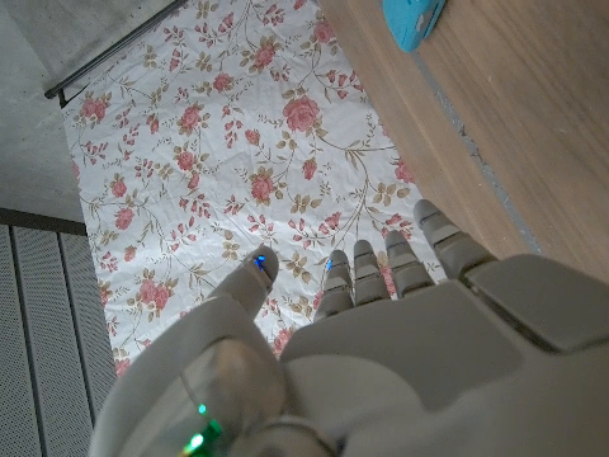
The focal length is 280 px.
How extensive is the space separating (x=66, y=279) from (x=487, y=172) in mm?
1737

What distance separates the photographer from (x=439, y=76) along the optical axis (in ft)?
0.919

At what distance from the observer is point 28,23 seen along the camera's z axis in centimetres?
76.5

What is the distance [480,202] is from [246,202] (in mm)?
477

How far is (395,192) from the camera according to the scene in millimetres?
558

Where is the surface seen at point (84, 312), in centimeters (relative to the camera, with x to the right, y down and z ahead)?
(-106.8, 37.8, 137.1)

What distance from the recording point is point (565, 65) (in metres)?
0.149

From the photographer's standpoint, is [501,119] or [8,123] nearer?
[501,119]

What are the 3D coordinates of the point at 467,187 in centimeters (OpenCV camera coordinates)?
(18.9, -4.4, 32.6)

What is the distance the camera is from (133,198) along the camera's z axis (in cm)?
76.4

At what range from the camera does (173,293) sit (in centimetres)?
67.8

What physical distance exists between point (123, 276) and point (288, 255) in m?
0.455

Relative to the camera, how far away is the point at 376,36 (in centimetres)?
40.1

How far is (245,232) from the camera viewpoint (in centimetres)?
64.8

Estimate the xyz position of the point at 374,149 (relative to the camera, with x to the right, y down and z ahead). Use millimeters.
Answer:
(145, -149, 584)

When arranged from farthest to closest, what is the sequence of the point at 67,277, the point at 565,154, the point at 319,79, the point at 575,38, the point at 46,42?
the point at 67,277 → the point at 46,42 → the point at 319,79 → the point at 565,154 → the point at 575,38

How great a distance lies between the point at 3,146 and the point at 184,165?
2.666 feet

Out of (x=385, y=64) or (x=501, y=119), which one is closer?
(x=501, y=119)

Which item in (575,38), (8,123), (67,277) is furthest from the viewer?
(67,277)

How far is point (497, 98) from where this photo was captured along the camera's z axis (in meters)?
0.211

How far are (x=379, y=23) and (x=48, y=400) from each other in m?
1.619

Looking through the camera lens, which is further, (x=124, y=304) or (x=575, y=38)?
(x=124, y=304)

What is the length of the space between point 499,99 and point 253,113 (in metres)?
0.571
